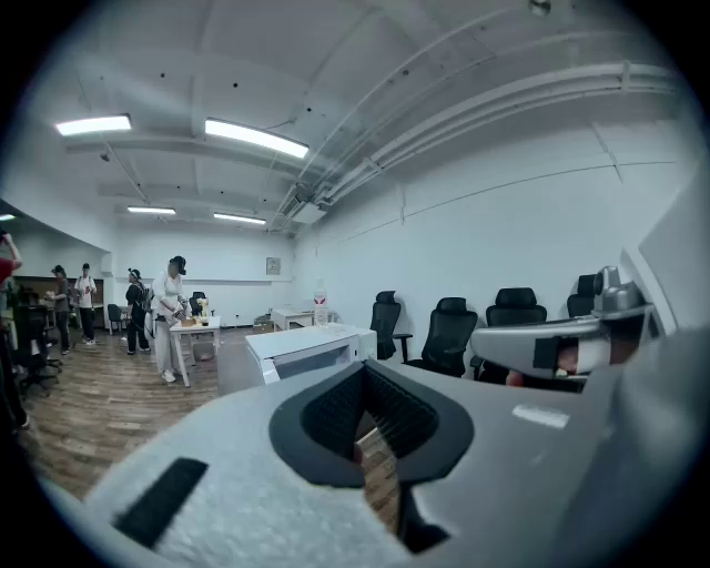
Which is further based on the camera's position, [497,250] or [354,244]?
[354,244]

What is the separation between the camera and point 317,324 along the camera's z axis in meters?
0.758

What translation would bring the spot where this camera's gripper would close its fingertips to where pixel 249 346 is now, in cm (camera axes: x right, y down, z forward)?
(-39.2, 17.2, 39.2)

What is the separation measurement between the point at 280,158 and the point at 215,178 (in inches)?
61.10

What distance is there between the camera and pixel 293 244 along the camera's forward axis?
534.8 cm

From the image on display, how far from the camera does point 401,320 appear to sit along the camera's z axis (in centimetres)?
217.3

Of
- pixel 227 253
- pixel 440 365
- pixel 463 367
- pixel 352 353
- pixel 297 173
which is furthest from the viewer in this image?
pixel 227 253

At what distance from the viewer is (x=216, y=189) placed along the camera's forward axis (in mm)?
2811

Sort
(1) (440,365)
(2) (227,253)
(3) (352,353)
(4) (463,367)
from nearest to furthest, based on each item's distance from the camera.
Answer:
1. (3) (352,353)
2. (4) (463,367)
3. (1) (440,365)
4. (2) (227,253)

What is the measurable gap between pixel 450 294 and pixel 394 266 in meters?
0.874

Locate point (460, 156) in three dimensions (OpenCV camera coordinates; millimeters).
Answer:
(1212, -1497, 1543)

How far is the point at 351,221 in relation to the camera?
3.099 m

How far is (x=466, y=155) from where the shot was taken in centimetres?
148.8

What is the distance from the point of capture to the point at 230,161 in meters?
2.007

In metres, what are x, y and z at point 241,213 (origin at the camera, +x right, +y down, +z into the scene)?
(-3.097, -1.803, 3.694)

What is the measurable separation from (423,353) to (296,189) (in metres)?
3.498

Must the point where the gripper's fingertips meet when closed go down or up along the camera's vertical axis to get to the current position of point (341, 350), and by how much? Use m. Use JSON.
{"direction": "down", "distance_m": 0.218}

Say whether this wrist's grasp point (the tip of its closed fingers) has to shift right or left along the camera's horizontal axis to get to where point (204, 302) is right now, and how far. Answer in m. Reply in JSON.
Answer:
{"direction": "left", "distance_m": 2.009}

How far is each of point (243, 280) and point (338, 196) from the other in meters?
3.685

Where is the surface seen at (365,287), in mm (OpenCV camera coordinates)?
(103, 96, 2735)

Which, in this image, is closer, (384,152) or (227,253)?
(384,152)

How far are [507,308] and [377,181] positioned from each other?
2.619 metres

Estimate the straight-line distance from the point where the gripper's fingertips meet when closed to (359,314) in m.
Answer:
2.733

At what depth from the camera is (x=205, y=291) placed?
3626 mm

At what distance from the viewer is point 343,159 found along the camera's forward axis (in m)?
2.327

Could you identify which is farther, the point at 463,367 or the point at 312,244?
the point at 312,244

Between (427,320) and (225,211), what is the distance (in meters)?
5.062
